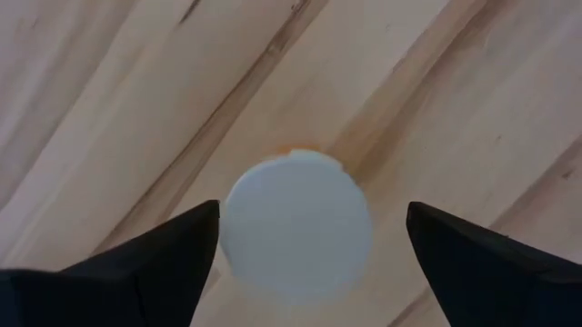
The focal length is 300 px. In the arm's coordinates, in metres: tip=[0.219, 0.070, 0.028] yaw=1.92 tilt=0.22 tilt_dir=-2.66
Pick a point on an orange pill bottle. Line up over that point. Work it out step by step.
Orange pill bottle: at (297, 226)
Spot straight below the gripper: (320, 217)
Error right in the image ≈ -0.008 m
Error up in the image ≈ 0.004 m
Image right, in the arm's axes = (cos(yaw), sin(yaw)) = (cos(1.92), sin(1.92)) = (-0.342, 0.940)
Image up, in the arm's axes = (-sin(yaw), cos(yaw)) = (-0.940, -0.342)
Move = error right × image right + error up × image up = -0.008 × (-0.342, 0.940) + 0.004 × (-0.940, -0.342) = (-0.001, -0.009) m
Target = tip + move = (0.219, 0.070) + (-0.001, -0.009) = (0.218, 0.061) m
Length of the move = √((-0.001)² + (-0.009)²) = 0.009 m
Already lined up (within 0.02 m)? 0.009 < 0.02, so yes
